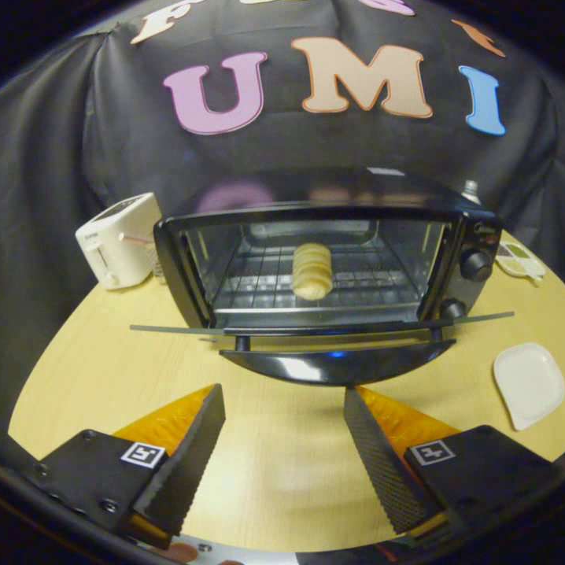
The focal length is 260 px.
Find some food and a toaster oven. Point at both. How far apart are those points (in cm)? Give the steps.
Food: at (311, 259), depth: about 28.7 cm
Toaster oven: at (338, 216), depth: about 19.1 cm
Gap across the image: about 3.0 cm
Depth gap = 28.7 - 19.1 = 9.6 cm
Straight-line distance = sqrt(gap across the image^2 + depth gap^2) = sqrt(3.0^2 + 9.6^2) = 10.1 cm
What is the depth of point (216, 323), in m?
0.297
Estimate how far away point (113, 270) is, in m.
0.406
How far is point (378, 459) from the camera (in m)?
0.077
